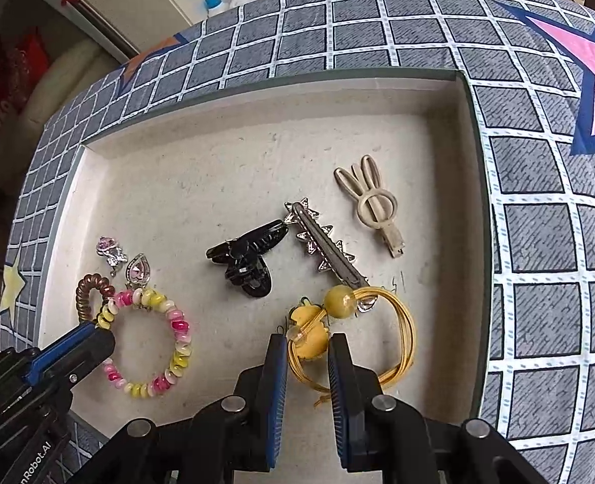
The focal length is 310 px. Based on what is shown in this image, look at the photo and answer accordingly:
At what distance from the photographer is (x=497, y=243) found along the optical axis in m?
0.12

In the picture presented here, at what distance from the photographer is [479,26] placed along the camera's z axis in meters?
0.16

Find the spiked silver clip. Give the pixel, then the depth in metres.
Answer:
(326, 245), 0.140 metres

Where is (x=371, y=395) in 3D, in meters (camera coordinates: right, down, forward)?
(0.021, 0.044, 0.080)

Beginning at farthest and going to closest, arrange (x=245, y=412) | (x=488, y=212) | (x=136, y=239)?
(x=136, y=239) > (x=488, y=212) > (x=245, y=412)

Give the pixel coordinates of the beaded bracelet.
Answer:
[177,341]

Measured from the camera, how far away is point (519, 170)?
127mm

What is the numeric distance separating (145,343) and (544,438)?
22.8 cm

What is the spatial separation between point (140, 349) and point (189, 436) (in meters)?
0.14

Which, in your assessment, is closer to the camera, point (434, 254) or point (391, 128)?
point (434, 254)

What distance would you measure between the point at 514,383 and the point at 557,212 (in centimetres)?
8.6

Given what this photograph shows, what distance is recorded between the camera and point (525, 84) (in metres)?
0.14

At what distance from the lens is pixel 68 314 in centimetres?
20.9

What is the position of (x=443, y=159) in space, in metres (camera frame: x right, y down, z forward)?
(0.073, -0.043, 0.141)

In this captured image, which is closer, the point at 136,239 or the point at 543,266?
the point at 543,266

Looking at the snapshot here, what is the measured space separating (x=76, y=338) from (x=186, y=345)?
0.232 feet

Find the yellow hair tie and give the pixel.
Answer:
(394,326)

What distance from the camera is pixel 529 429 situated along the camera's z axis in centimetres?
9.3

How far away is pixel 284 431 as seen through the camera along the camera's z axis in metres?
0.13

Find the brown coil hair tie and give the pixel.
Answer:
[83,296]

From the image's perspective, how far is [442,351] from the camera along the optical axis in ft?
0.38
